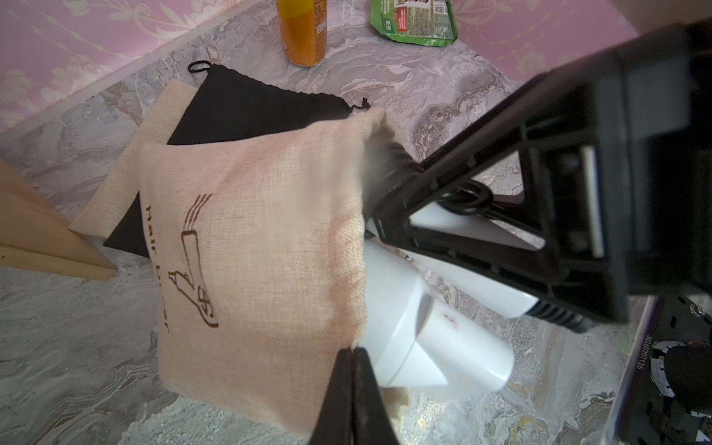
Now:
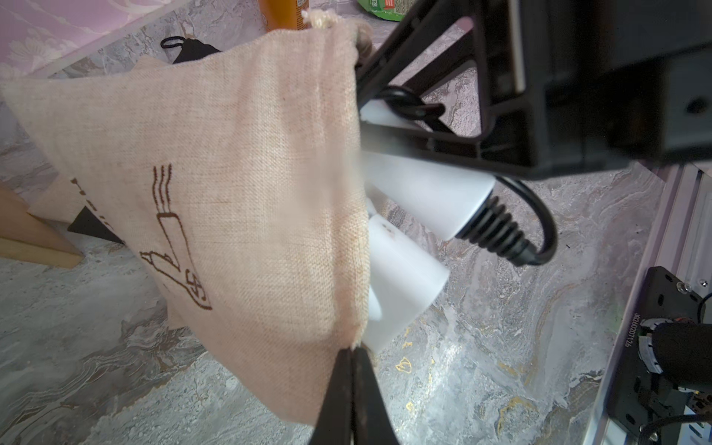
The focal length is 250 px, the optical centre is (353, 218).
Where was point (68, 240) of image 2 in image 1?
[103, 255]
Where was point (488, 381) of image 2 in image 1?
[498, 399]
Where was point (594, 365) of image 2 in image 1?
[605, 387]
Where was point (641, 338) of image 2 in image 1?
[653, 361]
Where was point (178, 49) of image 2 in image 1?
[204, 73]
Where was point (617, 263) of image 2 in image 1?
hidden
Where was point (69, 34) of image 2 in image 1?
[105, 60]
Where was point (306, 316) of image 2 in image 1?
moved
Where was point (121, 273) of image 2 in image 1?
[151, 286]
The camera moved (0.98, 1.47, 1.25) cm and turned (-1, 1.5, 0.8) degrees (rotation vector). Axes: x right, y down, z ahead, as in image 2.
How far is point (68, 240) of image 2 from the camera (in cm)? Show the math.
Match in image 1: (103, 255)
Lens distortion: small
With the camera's turn undone = (103, 255) rotated by (1, -1.5, -0.8) degrees = (91, 255)
Disparity in x = 91 − 68 = 23 px
Pixels from centre = 91 − 353 = -262 px
Depth = (focal length × move right − pixels from centre × move ahead) / disparity = (250 × 0.98 − (-262) × 1.25) / 23 = (245 − (-327.5)) / 23 = 572.5 / 23 = 24.9 cm
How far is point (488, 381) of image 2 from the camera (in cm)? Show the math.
Match in image 1: (498, 399)
Lens distortion: small, but non-square pixels can throw off triangulation
Estimated depth ≈ 26.4 cm
